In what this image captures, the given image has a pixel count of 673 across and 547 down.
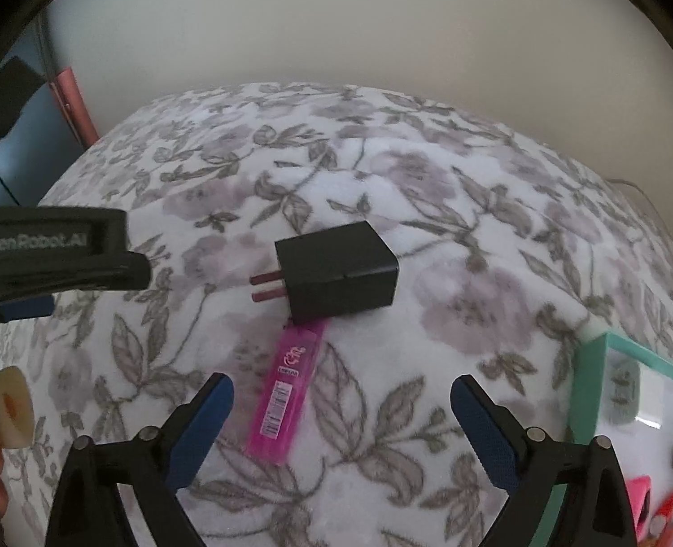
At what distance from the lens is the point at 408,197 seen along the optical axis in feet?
0.595

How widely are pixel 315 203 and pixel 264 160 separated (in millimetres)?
82

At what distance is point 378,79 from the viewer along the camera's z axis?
32.3 cm

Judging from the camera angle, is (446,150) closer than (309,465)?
No

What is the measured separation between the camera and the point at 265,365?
0.129 m

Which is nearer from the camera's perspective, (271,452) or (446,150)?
(271,452)

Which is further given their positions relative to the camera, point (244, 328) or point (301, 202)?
point (301, 202)

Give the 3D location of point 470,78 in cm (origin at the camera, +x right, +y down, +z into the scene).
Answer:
(17.1, -25.9, 26.2)

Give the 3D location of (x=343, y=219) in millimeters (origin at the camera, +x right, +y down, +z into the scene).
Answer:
(5, -35, 175)

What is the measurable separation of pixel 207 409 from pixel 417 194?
0.582ft

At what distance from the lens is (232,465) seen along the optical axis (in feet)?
0.329

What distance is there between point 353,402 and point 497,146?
0.912ft

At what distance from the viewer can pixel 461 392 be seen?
91mm

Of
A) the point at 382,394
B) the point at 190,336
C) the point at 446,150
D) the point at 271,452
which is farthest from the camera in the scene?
the point at 446,150

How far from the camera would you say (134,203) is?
221 mm

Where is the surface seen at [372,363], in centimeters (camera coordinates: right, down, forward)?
(1.7, 4.3, 12.7)

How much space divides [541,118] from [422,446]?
15.50 inches

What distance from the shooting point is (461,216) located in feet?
0.574

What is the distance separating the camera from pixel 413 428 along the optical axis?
108 mm

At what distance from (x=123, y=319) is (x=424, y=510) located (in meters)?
0.212

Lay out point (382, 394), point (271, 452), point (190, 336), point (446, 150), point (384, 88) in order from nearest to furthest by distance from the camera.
point (271, 452)
point (382, 394)
point (190, 336)
point (446, 150)
point (384, 88)

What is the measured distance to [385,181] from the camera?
18.6cm

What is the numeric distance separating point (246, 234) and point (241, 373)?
0.302 feet
